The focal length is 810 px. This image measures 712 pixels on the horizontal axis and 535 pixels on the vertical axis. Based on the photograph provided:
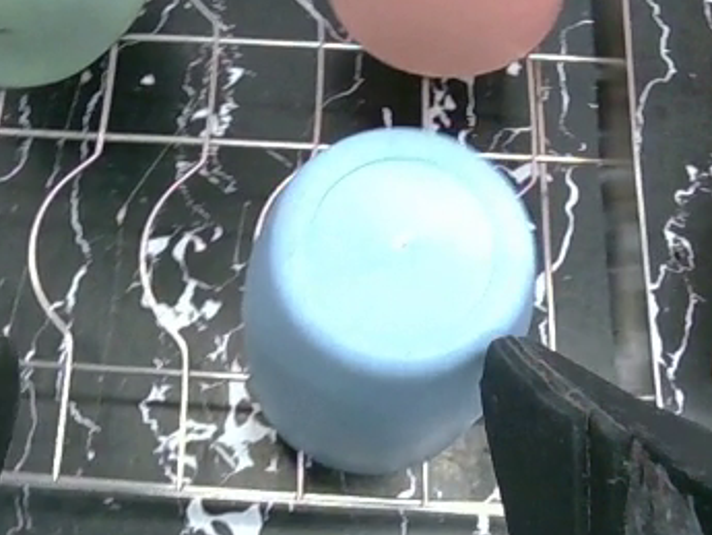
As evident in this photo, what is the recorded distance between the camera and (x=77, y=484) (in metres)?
0.289

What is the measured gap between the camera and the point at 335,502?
29.4cm

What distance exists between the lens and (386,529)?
29.3 centimetres

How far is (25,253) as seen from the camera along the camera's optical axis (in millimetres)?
313

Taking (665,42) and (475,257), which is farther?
(665,42)

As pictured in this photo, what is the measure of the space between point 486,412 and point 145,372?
0.605 feet

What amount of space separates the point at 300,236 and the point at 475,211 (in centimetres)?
3.5

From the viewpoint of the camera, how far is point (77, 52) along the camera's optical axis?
0.902 feet

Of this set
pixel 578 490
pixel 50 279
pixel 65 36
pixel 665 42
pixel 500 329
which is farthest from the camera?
pixel 665 42

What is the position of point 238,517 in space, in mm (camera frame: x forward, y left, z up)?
(290, 43, -90)

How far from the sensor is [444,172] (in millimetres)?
164

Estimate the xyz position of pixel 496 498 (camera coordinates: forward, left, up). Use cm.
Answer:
(29.8, -5.0, -8.3)

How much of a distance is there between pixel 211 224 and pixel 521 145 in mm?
131

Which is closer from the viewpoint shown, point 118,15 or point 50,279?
point 118,15

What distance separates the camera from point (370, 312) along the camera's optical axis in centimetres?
15.5

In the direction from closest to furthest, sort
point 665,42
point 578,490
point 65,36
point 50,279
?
point 578,490, point 65,36, point 50,279, point 665,42

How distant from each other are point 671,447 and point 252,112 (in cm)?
26.8

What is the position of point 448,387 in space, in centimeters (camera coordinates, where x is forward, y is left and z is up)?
(16.3, -1.8, -2.4)

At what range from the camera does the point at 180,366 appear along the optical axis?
11.98 inches

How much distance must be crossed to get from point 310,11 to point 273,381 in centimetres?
21.5

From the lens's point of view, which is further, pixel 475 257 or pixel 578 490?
pixel 475 257

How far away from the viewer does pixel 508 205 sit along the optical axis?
16.6 cm

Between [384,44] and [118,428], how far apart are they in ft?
0.556
